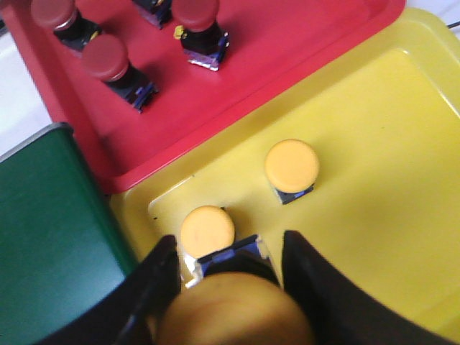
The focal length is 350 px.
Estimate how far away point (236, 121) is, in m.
0.310
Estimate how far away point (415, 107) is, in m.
0.323
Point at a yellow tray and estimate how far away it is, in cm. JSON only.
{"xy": [376, 113], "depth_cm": 32.6}
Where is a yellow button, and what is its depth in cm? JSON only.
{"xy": [291, 161], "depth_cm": 24.8}
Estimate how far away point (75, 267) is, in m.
0.263
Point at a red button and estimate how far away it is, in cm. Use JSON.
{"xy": [197, 14], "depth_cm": 28.3}
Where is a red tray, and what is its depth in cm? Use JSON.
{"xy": [282, 39], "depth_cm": 35.3}
